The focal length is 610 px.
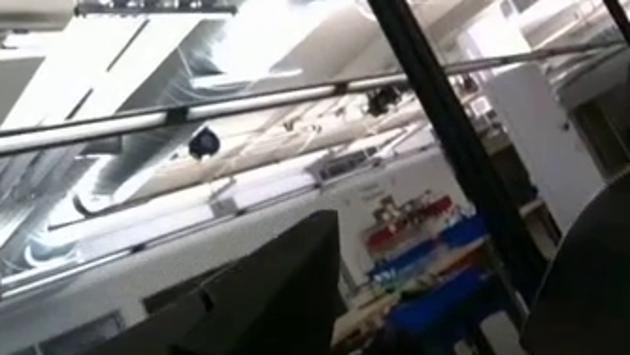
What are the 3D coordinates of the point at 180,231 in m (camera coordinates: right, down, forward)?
(-1.084, 0.434, 5.407)

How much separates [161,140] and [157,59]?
4.165 feet

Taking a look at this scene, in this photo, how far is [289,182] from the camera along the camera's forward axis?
17.844 feet

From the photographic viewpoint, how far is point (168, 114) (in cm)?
310.4

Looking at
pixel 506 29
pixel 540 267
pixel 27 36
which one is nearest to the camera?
pixel 540 267

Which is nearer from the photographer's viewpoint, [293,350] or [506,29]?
[293,350]

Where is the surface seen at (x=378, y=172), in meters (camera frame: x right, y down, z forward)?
(0.581, -0.047, 5.535)

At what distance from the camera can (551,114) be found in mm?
5376

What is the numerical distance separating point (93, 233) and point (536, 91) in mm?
3958

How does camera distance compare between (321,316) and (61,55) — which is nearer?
(321,316)

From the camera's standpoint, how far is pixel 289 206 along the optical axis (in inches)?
218.11

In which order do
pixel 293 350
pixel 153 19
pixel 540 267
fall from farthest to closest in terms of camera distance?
pixel 153 19 > pixel 540 267 > pixel 293 350

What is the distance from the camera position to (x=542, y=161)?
538.9 centimetres

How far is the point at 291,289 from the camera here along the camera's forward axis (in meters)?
0.081

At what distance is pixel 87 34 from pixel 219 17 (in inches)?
22.78

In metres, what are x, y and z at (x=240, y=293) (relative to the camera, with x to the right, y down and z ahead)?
(-0.008, 0.014, 0.077)

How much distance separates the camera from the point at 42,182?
416.7 cm

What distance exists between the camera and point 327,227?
0.323 ft

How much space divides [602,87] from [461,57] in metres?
1.336

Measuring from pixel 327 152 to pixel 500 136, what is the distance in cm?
163.2

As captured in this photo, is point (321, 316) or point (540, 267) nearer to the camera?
point (321, 316)

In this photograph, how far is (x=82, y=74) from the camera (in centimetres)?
298.8

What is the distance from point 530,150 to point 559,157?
0.267 metres
